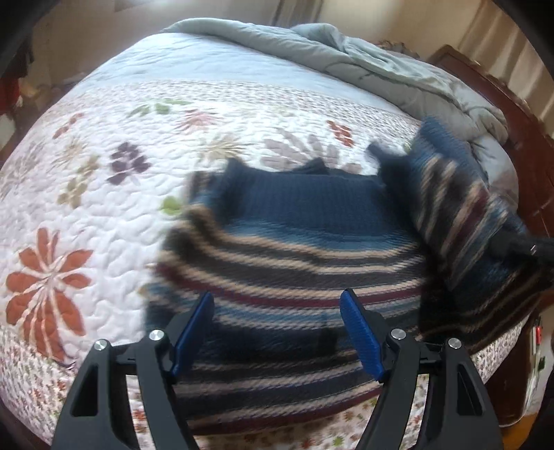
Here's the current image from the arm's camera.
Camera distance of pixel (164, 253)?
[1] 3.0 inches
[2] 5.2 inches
[2]

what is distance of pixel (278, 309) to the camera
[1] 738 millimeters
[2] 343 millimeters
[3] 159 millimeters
[3]

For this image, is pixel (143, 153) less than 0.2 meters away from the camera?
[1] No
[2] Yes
[1]

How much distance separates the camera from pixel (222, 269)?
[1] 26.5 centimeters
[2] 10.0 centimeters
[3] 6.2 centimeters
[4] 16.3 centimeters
[4]

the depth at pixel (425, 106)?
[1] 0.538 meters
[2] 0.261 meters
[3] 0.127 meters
[1]

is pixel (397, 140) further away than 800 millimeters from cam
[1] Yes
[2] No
[2]

